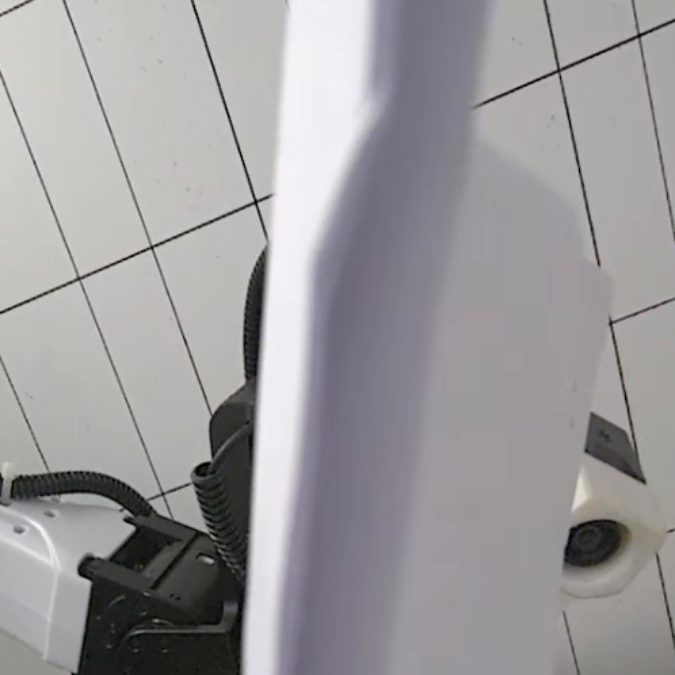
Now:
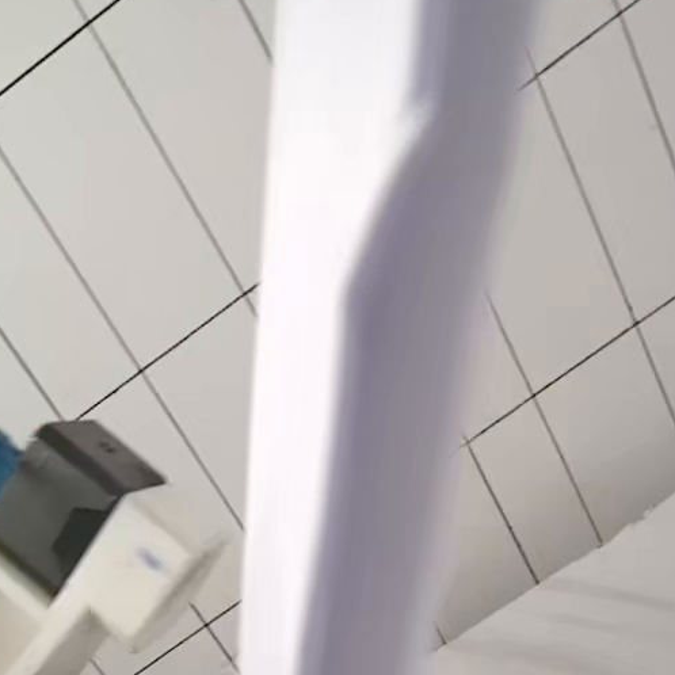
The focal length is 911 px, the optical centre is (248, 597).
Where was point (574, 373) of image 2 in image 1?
out of view
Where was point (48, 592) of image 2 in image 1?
moved
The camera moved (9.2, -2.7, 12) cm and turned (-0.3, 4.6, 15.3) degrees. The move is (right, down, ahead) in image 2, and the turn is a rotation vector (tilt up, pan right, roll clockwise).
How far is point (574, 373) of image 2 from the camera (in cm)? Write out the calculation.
In image 1: out of view, so can't triangulate
Depth ≈ 63.8 cm
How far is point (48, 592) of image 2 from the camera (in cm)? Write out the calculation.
In image 1: it moved, so can't triangulate
Depth ≈ 21.2 cm
